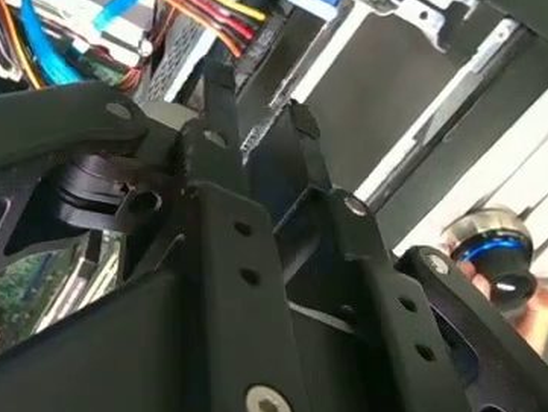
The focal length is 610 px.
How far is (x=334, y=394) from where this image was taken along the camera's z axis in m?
0.08

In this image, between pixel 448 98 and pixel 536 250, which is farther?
pixel 536 250

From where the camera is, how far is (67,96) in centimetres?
10.2

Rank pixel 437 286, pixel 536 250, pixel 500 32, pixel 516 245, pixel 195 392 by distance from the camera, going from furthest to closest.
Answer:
pixel 536 250, pixel 516 245, pixel 500 32, pixel 437 286, pixel 195 392

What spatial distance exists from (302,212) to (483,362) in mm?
43

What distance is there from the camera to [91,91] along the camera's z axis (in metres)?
0.11

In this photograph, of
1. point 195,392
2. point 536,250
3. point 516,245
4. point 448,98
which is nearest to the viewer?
point 195,392

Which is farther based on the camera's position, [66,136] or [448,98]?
[448,98]

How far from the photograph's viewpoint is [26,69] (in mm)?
288

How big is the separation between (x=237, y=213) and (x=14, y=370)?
4.1 cm

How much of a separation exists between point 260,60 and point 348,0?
36 mm

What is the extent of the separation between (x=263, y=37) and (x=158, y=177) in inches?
4.20

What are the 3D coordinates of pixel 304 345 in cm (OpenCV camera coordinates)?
(0.4, 2.0, 8.8)

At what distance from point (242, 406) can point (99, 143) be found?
0.06 metres

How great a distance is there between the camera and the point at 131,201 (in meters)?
0.11

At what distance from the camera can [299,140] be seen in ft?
0.46

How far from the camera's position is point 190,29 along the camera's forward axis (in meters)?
0.23

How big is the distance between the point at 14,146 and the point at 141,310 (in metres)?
0.03

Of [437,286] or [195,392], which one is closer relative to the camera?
[195,392]

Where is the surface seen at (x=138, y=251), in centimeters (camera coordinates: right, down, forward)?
(-2.6, 0.9, 11.3)

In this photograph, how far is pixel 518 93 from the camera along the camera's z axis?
20.9cm

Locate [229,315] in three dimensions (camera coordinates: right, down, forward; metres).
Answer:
(-0.005, 0.013, 0.074)

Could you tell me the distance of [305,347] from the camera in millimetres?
88
